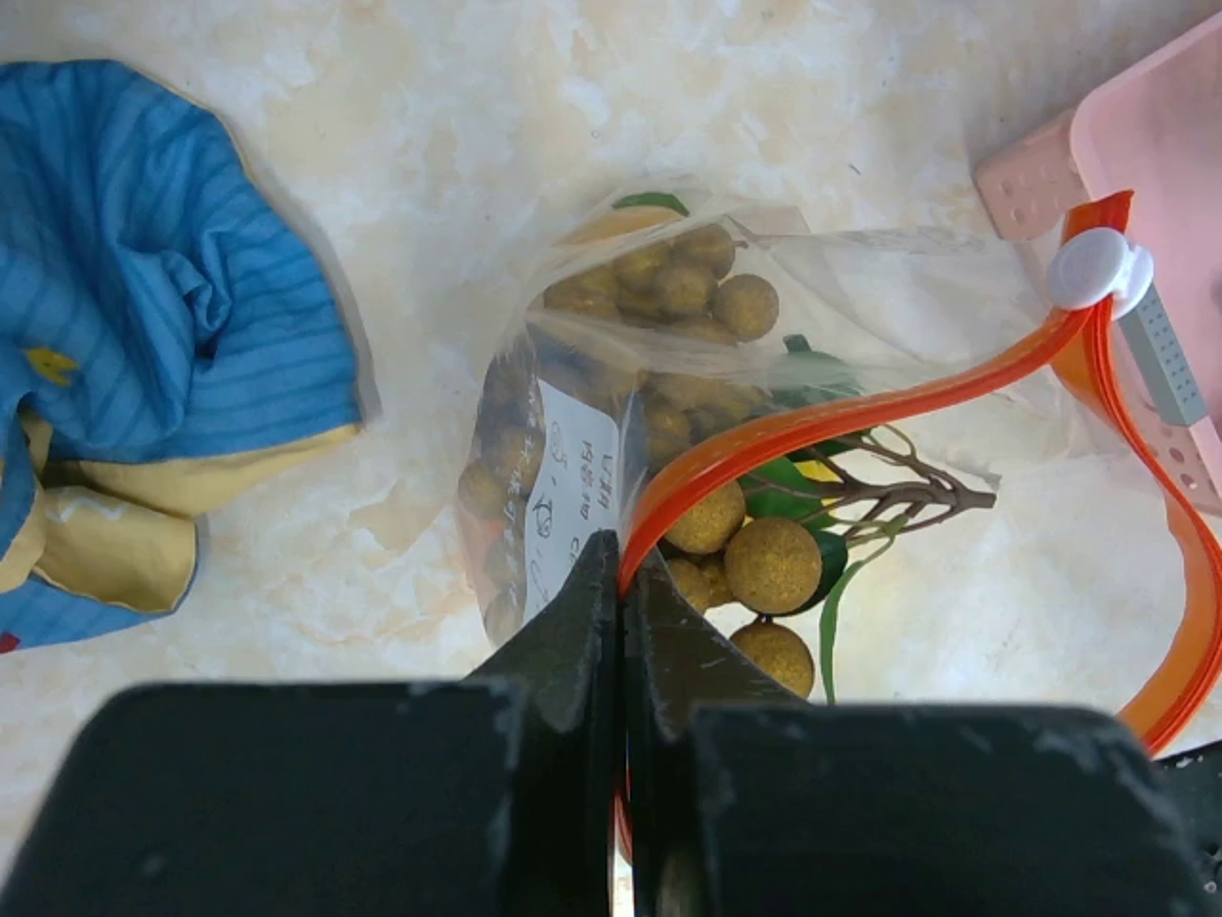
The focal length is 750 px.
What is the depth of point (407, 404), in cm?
34.3
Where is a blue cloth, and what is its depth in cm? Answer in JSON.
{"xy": [151, 285], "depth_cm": 28.1}
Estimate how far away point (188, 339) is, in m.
0.296
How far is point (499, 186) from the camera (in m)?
0.338
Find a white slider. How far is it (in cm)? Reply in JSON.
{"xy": [1102, 268], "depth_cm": 12.5}
